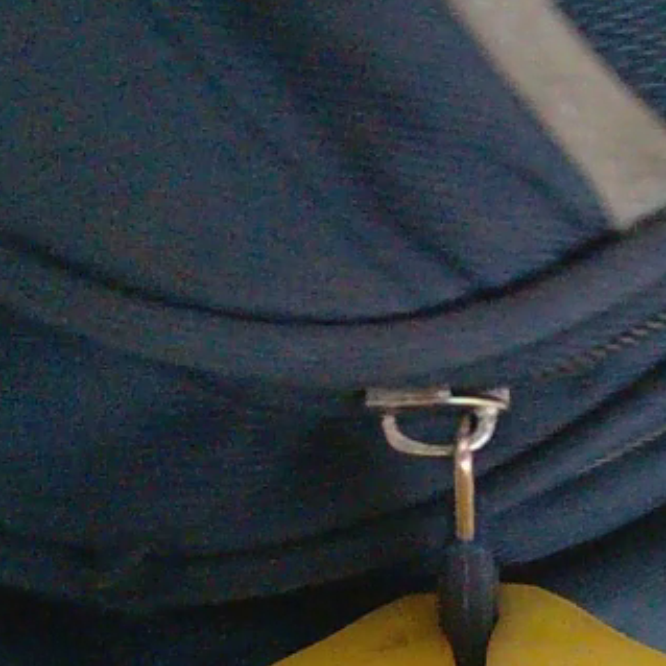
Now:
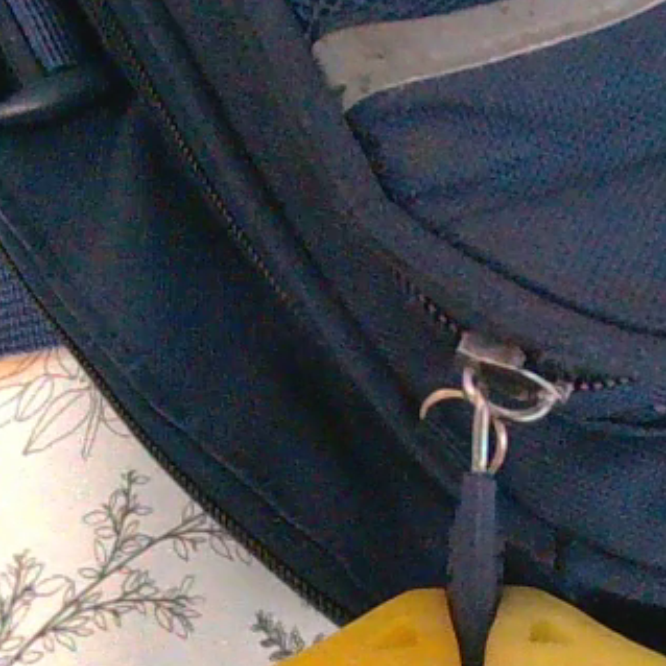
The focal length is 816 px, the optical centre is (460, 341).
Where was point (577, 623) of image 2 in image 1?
on the gripper
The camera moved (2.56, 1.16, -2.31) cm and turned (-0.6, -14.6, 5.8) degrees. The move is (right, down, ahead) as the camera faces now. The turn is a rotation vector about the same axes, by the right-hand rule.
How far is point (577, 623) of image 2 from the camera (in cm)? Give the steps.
In image 1: it moves with the camera, so can't triangulate
Depth by eye ≈ 8.2 cm
